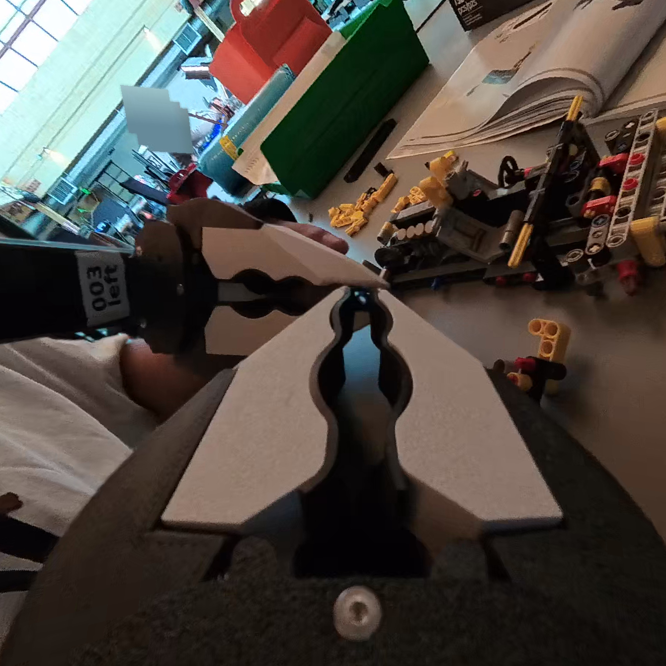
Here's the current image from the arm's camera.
Which sits closer to the camera, the surface at (435, 32) or the surface at (645, 485), in this frame?
(A) the surface at (435, 32)
(B) the surface at (645, 485)
=> (B) the surface at (645, 485)
Which sits closer to the camera, the surface at (560, 463) or the surface at (310, 160), in this frame?
(A) the surface at (560, 463)
(B) the surface at (310, 160)
=> (A) the surface at (560, 463)
Which sits closer to the camera, the surface at (554, 415) or the surface at (215, 210), in this frame?
(A) the surface at (554, 415)
(B) the surface at (215, 210)
=> (A) the surface at (554, 415)
Compute the depth of the surface at (38, 623) in camera coordinates.
(A) 25 cm
(B) 6 cm
(C) 15 cm
(D) 9 cm
=> (B) 6 cm
Please determine how far apart the surface at (310, 160) and the surface at (435, 32) are.
(A) 21 cm
(B) 13 cm
(C) 34 cm
=> (C) 34 cm
